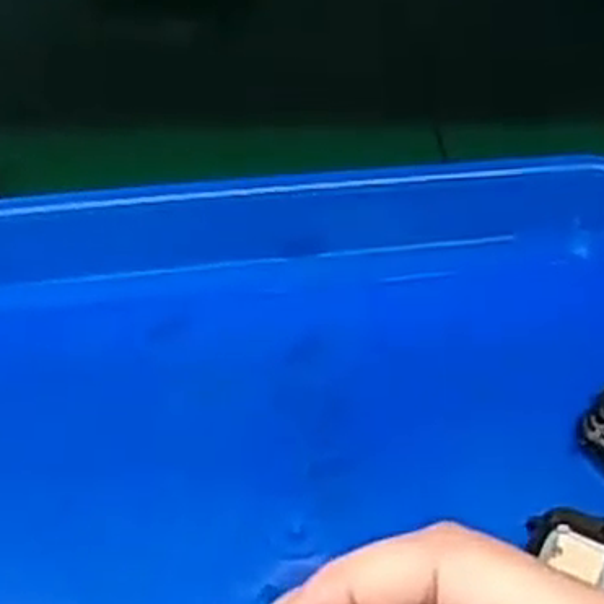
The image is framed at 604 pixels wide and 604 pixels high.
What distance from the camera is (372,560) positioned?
0.230 meters

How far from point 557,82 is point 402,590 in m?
2.010

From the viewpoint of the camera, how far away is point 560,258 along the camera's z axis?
0.405 m

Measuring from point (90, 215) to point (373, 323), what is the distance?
0.347 feet

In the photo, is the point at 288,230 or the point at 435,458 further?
the point at 288,230

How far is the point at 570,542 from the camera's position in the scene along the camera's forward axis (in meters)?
0.337

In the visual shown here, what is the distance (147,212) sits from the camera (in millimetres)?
389

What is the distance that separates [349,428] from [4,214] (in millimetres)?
138

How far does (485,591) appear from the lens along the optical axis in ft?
0.731

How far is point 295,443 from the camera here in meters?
0.357

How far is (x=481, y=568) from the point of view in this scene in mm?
224

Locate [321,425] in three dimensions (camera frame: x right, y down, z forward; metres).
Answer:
(0.007, 0.039, 0.361)

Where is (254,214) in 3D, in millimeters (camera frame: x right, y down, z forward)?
(-17, -32, 395)

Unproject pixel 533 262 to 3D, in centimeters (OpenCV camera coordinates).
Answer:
(8.6, -1.5, 40.4)

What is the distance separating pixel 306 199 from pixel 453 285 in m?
0.062

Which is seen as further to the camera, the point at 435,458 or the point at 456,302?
the point at 456,302

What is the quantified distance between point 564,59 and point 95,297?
1.864m

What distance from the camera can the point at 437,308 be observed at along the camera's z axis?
392 mm

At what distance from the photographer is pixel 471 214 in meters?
0.408
